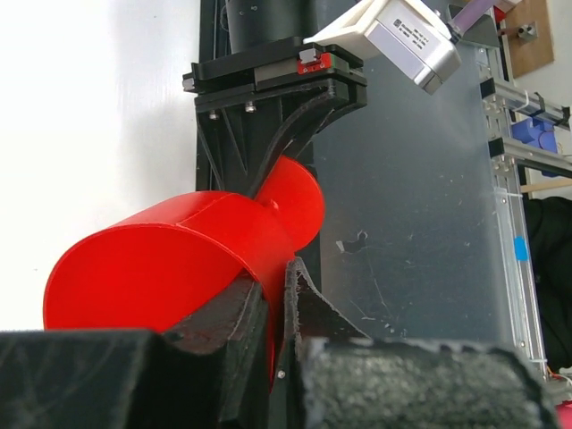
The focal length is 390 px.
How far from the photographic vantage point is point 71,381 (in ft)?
0.102

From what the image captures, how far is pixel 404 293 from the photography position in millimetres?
523

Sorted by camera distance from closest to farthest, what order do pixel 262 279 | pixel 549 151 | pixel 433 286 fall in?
pixel 262 279 < pixel 433 286 < pixel 549 151

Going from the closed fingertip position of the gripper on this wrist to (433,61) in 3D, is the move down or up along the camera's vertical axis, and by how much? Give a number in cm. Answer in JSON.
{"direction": "up", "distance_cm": 9.2}

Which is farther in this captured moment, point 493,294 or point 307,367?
point 493,294

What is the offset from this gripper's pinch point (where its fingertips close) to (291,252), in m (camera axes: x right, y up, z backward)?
(0.005, 0.003, -0.002)

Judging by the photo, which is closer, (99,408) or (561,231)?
(99,408)

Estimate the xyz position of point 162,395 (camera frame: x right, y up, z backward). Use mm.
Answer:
(-12, -17, -37)

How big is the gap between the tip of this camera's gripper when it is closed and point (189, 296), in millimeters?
35

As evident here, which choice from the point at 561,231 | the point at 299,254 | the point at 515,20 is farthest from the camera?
the point at 515,20

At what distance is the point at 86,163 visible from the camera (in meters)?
0.363

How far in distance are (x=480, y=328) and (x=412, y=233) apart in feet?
0.628

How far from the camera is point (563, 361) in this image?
82.8 cm

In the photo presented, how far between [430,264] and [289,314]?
0.517 m

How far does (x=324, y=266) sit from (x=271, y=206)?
21.8 centimetres

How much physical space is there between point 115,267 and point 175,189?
0.280 meters

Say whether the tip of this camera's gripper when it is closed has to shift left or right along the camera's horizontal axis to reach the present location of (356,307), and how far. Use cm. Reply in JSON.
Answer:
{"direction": "right", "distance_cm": 9.0}

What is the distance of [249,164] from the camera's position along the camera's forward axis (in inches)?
10.19

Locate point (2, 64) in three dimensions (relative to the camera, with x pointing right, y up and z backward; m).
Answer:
(-0.252, 0.133, -0.346)

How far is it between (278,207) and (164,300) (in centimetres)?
14.1

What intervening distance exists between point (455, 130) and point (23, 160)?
614mm

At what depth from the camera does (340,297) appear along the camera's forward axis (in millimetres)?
471

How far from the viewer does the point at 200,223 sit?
0.116 m

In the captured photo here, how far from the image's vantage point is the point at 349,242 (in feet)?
1.621

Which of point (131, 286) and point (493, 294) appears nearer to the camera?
point (131, 286)

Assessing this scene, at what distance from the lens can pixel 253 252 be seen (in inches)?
4.72

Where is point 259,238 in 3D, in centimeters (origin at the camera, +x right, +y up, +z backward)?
(-0.9, -0.8, -13.4)
